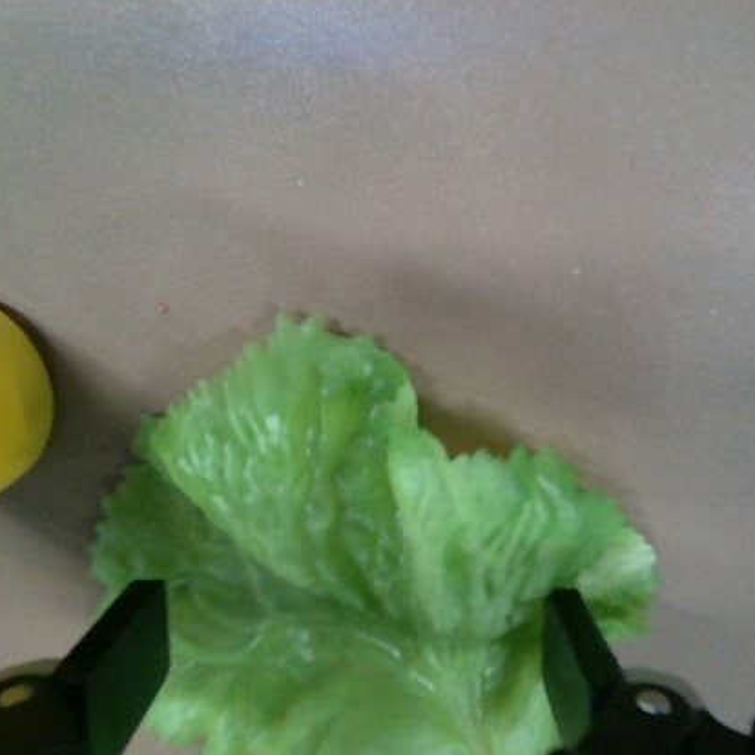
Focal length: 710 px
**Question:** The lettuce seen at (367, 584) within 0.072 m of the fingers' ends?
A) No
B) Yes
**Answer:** B)

